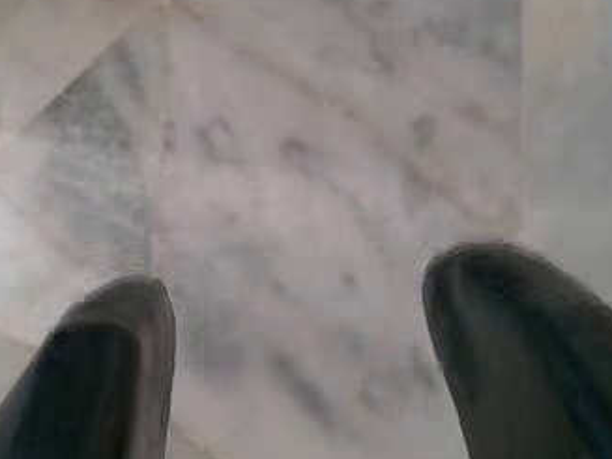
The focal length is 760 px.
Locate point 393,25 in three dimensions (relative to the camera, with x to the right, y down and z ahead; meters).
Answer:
(0.077, -0.185, 0.706)

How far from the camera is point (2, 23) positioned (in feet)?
2.291

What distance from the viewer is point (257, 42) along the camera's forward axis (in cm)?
69.8

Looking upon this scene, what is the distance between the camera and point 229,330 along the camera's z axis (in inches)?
25.92

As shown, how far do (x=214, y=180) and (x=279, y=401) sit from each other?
0.206 m

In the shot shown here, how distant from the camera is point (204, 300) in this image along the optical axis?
2.168ft

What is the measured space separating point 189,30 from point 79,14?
0.109m

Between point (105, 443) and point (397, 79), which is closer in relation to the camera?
point (105, 443)

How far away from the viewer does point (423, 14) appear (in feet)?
2.324

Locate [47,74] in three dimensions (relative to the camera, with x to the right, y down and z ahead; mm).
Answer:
(-244, -147, 687)

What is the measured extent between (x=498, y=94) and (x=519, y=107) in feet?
0.070

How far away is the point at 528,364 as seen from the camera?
75 mm

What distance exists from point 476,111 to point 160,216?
29.8 centimetres

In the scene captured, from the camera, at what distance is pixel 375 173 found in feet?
2.248

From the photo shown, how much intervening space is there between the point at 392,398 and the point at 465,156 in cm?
22.3

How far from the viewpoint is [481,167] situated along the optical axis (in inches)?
27.21

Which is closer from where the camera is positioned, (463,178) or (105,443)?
(105,443)

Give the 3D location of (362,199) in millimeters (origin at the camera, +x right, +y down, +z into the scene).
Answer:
(48, -26, 681)

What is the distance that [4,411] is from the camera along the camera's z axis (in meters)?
0.063

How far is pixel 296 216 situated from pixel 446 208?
132mm
